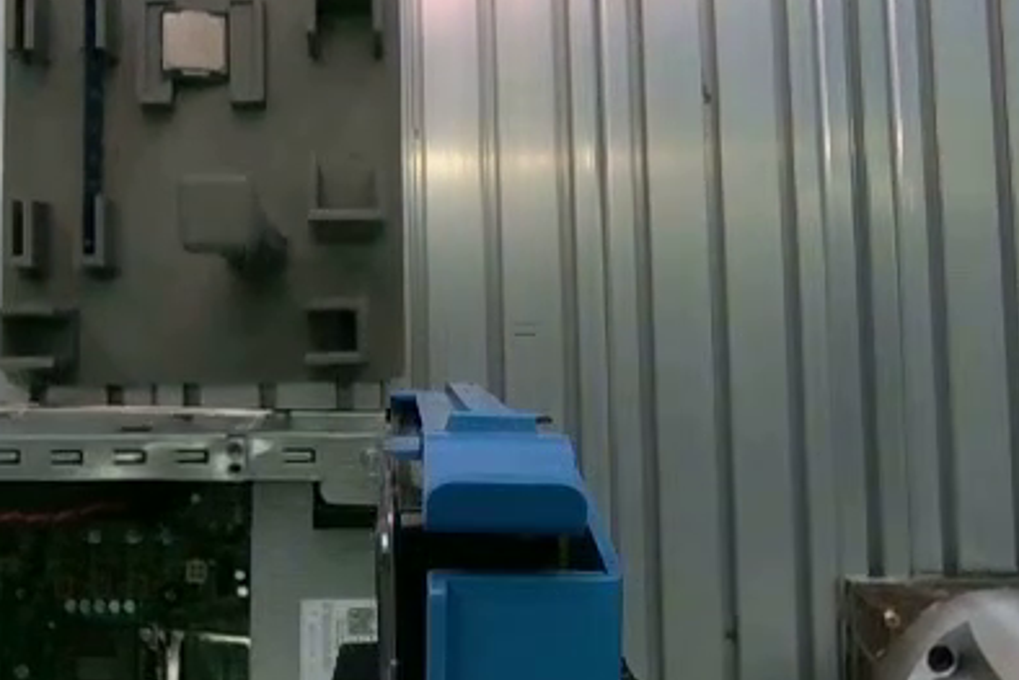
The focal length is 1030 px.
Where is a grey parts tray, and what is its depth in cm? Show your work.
Position in the image: (200, 117)
Endpoints: (7, 178), (400, 173)
Span in pixels = √((400 − 7)² + (178 − 173)²) = 393 px
Physical span ≈ 20.5 cm
Distance = focal length × physical span ÷ span in pixels = 1030 × 20.5 ÷ 393 = 53.7 cm
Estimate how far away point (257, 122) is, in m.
0.54
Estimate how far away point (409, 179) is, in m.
0.55
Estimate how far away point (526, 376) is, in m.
0.54
